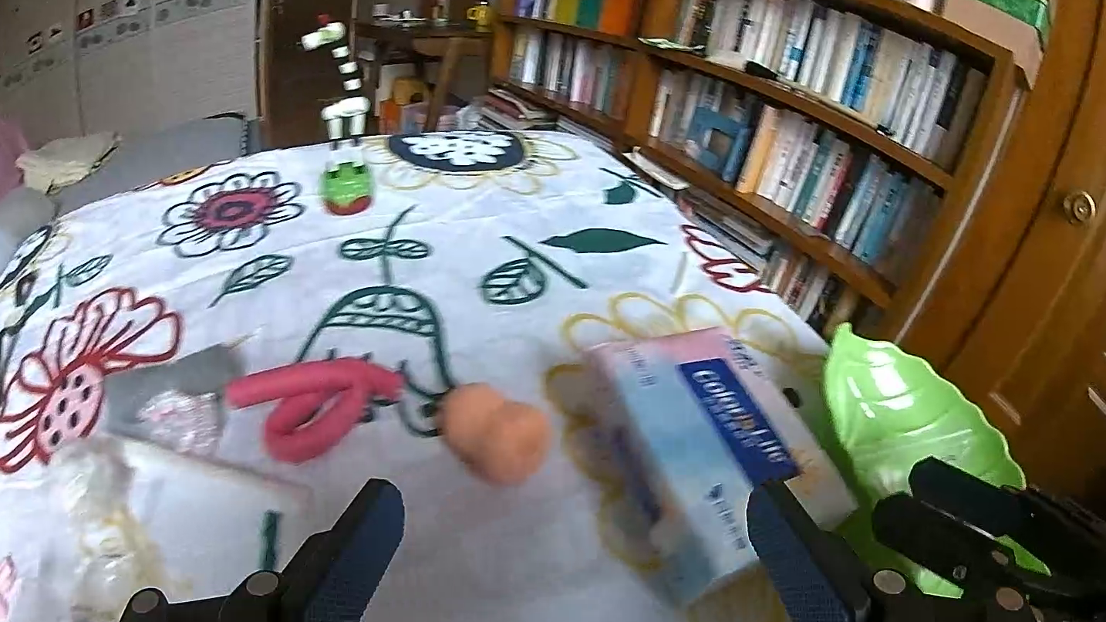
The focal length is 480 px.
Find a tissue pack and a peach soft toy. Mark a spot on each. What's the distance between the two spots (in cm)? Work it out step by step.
Tissue pack: at (697, 426), depth ≈ 19.8 cm
Peach soft toy: at (500, 436), depth ≈ 19.8 cm
Difference across the image ≈ 8.4 cm
Depth difference = 19.8 - 19.8 = 0.0 cm
Straight-line distance = √(difference across the image² + depth difference²) = √(8.4² + 0.0²) = 8.4 cm
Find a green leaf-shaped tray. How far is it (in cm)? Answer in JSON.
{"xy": [894, 412], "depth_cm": 28.7}
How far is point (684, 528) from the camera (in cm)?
17.1
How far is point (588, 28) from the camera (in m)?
1.238
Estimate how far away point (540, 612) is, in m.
0.176
